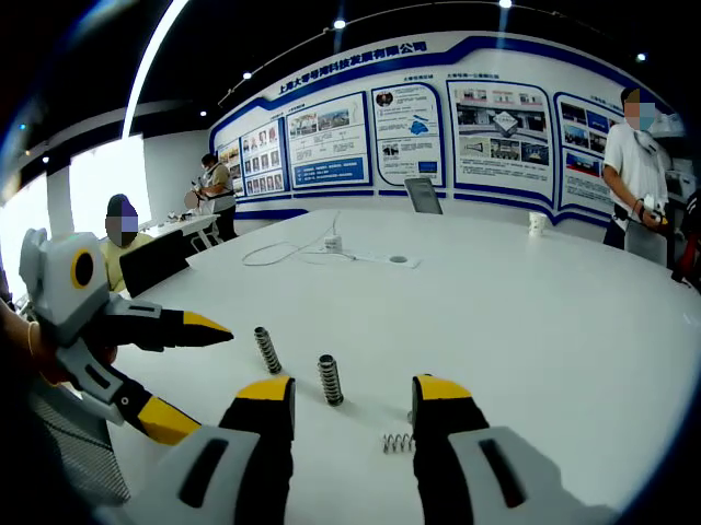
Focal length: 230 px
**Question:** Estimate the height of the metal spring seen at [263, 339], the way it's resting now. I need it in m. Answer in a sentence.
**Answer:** The metal spring seen at [263, 339] rises 0.056 meters from the work surface.

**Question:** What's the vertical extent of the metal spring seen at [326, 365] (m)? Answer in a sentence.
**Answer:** The metal spring seen at [326, 365] rises 0.055 meters from the work surface.

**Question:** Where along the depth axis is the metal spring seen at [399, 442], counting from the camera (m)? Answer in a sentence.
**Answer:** The distance from the camera to the metal spring seen at [399, 442] comes out to 0.144 meters.

